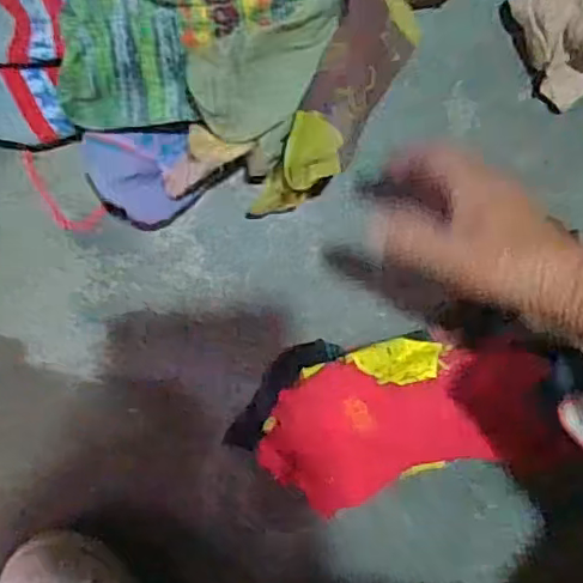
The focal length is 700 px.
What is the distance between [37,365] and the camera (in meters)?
0.49

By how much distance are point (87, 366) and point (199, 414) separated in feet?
0.28

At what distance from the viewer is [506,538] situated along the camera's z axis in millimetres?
531

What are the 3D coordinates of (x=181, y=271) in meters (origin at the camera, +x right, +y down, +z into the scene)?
(-0.077, -0.015, 0.494)

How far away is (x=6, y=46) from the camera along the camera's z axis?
45.3 cm

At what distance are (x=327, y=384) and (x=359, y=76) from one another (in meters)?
0.20

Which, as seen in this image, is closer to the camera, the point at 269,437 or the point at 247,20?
the point at 247,20

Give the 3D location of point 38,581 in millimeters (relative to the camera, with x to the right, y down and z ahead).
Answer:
(-159, 181, 463)

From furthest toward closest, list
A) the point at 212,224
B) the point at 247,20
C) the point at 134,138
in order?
the point at 212,224 → the point at 134,138 → the point at 247,20

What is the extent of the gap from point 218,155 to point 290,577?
0.968ft

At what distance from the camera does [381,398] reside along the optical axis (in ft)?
1.52

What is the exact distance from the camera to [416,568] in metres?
0.51

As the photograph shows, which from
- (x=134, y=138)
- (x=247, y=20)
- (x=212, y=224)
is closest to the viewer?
(x=247, y=20)

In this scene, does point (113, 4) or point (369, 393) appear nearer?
point (113, 4)

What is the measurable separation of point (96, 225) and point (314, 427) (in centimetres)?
20.0

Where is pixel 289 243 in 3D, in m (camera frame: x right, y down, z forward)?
(-0.002, -0.034, 0.497)

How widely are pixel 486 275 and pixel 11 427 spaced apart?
34.2 cm

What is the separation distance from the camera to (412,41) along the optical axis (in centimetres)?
46.1

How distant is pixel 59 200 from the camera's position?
47.5 cm

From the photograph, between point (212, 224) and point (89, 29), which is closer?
point (89, 29)

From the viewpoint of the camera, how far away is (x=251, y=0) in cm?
39.2

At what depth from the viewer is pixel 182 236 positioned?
1.602 feet

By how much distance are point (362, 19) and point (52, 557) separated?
0.39 meters
